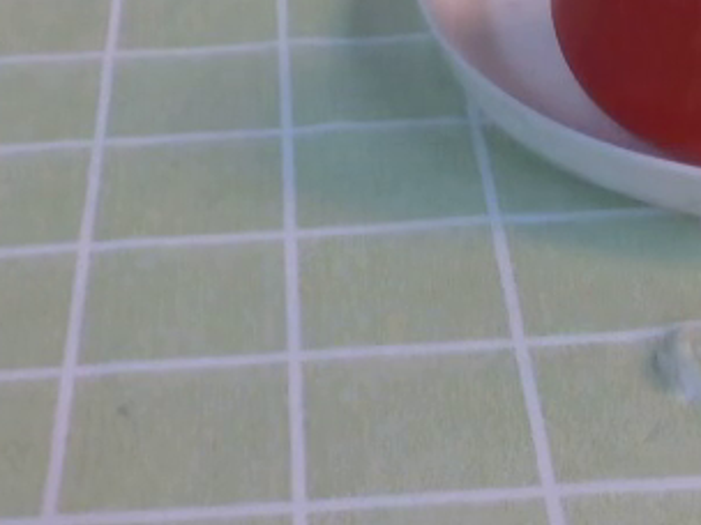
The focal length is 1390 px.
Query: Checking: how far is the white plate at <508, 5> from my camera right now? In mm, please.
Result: It's 389 millimetres away.
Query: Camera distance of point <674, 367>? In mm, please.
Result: 289 millimetres.
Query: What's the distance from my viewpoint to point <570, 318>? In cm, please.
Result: 30.1 centimetres, roughly.
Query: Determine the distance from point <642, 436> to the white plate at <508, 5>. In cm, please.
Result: Close to 15.6 centimetres.
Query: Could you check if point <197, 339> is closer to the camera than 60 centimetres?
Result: yes
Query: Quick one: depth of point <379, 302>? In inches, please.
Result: It's 12.1 inches away.
